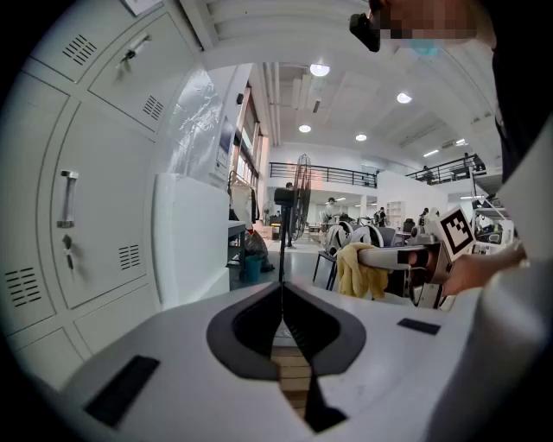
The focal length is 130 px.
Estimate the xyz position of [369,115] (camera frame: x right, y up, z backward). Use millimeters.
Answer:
(3238, 3765, -3356)

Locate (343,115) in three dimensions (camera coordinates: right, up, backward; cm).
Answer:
(234.7, 382.9, -371.4)

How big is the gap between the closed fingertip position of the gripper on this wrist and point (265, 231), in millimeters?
4551

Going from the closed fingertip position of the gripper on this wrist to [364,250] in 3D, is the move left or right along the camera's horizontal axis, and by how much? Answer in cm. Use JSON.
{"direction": "right", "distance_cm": 12.4}

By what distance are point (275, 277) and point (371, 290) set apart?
70.89 inches

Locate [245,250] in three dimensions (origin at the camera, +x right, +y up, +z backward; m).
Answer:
(-0.490, -0.458, -1.858)

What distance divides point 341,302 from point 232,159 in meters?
3.216

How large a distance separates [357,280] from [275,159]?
6.165 metres

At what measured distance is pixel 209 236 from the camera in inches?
24.34

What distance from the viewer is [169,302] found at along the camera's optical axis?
0.362 metres

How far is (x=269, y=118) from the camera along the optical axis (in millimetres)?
4197

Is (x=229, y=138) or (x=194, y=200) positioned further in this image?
(x=229, y=138)

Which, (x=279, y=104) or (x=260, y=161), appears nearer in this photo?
(x=279, y=104)

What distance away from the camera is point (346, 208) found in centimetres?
552.4

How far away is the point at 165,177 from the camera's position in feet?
1.120

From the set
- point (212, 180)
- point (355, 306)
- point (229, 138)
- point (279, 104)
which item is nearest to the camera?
point (355, 306)

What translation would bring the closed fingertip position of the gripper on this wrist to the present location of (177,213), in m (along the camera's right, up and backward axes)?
(-0.356, 0.074, -0.271)

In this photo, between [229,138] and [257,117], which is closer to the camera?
[229,138]

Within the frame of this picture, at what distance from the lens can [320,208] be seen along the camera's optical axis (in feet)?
17.769

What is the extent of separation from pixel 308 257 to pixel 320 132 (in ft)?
17.104

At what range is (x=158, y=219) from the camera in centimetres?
34.5

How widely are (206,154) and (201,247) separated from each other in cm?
57.1

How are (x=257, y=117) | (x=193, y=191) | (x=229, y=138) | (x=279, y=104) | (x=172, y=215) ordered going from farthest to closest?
1. (x=257, y=117)
2. (x=279, y=104)
3. (x=229, y=138)
4. (x=193, y=191)
5. (x=172, y=215)

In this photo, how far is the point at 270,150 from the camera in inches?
223.22

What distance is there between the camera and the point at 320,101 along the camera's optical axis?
331.6cm

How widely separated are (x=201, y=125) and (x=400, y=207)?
7003mm

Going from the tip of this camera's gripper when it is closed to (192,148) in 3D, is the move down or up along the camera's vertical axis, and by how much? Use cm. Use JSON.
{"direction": "up", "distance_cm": 43.3}
